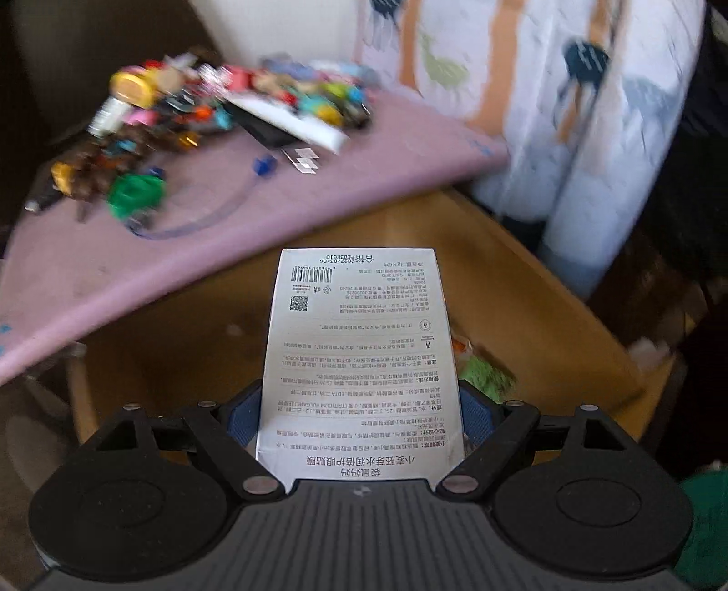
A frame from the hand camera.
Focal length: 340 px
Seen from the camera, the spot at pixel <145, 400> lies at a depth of 28.3 centimeters.
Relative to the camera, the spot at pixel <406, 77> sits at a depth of 34.7 centimeters.
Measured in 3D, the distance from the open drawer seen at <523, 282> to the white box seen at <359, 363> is 21.3 centimeters.
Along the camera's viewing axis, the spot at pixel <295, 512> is 5.3 centimeters out.
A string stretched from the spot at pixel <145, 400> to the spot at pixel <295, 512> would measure 31.3 centimeters.
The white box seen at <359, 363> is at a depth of 12.7 centimeters.
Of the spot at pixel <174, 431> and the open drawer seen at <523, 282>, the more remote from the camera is the open drawer seen at <523, 282>.
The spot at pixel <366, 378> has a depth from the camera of 12.4 centimeters.
